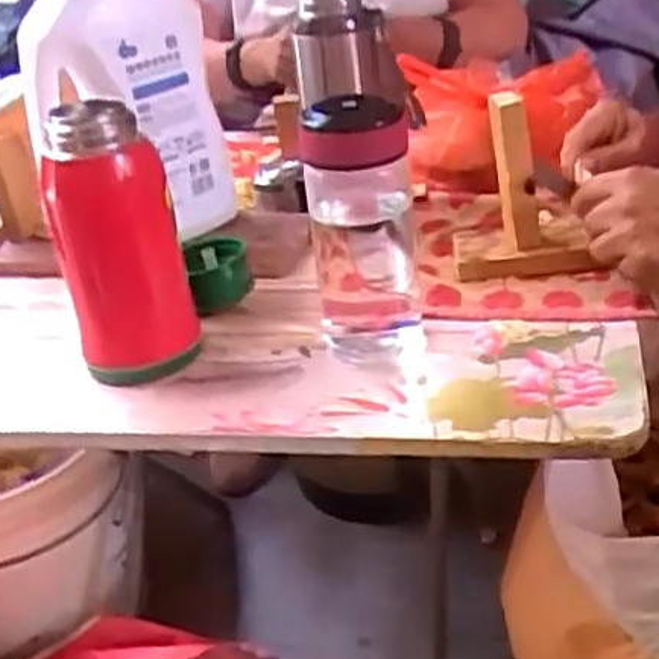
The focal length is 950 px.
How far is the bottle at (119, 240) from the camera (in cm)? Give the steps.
Edges: (81, 101), (152, 382)
Physical size ≈ 20.3 cm
Size in the image = √((152 - 81)² + (382 - 101)²) = 290 px
Distance from the camera = focal length · physical size / size in the image = 950 · 20.3 / 290 = 66.5 cm
